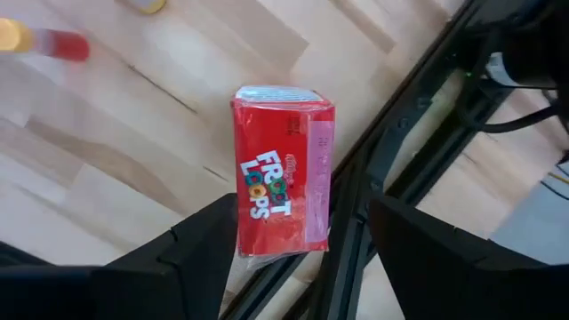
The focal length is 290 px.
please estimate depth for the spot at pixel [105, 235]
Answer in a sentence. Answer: Looking through the camera, the spot at pixel [105, 235] is about 24.7 cm away.
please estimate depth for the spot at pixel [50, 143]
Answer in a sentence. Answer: Looking through the camera, the spot at pixel [50, 143] is about 22.0 cm away.
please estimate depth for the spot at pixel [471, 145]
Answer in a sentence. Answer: Looking through the camera, the spot at pixel [471, 145] is about 26.6 cm away.
